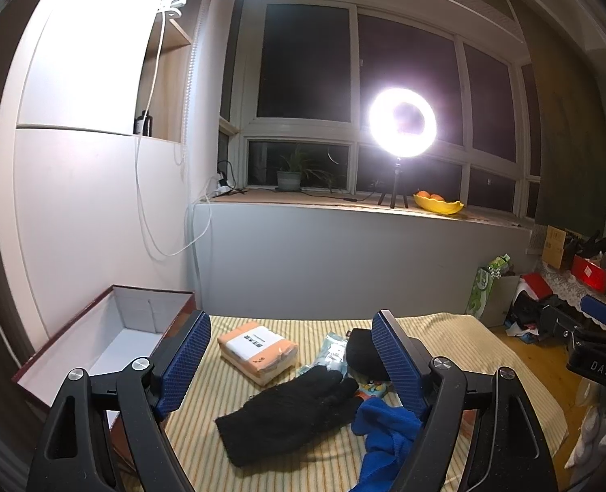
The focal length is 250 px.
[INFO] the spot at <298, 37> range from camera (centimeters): 121.8
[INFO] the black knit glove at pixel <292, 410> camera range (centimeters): 25.8
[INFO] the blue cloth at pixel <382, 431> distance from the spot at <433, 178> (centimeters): 167.0
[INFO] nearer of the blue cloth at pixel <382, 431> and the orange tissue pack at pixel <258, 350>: blue cloth
